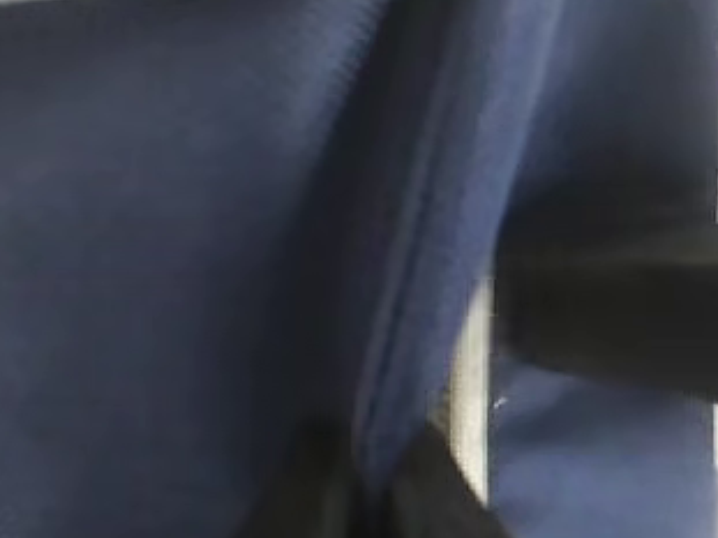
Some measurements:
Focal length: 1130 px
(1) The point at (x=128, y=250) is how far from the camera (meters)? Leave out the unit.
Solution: 0.128
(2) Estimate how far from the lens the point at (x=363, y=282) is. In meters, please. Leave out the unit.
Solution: 0.117
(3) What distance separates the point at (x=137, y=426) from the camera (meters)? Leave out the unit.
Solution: 0.132
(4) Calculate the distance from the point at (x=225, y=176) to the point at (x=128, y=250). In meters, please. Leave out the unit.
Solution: 0.014
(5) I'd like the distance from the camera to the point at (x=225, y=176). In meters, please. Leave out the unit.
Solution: 0.125
